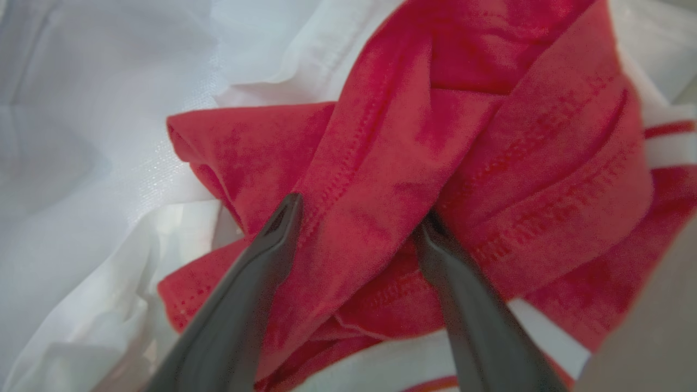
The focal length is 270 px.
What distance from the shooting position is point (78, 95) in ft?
0.305

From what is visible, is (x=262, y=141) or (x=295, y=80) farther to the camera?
(x=295, y=80)

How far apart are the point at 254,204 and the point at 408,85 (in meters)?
0.073

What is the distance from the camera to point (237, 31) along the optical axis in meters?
0.132

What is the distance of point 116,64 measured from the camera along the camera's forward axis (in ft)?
0.329

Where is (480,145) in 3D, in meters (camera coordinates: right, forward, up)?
(0.044, 0.090, 0.014)

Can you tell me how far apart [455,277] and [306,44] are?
11.9 centimetres

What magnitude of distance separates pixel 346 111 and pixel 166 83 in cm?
8.8

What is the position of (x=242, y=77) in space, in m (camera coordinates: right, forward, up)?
(-0.056, 0.135, 0.056)

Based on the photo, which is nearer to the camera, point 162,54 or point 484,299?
point 484,299

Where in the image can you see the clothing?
(414, 135)

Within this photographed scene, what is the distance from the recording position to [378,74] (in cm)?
9.7

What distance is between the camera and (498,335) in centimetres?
5.7

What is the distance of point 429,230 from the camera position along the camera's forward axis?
8.4 cm

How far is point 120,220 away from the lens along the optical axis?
4.64 inches

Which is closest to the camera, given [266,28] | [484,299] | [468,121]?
[484,299]

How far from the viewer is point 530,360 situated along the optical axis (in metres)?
0.052
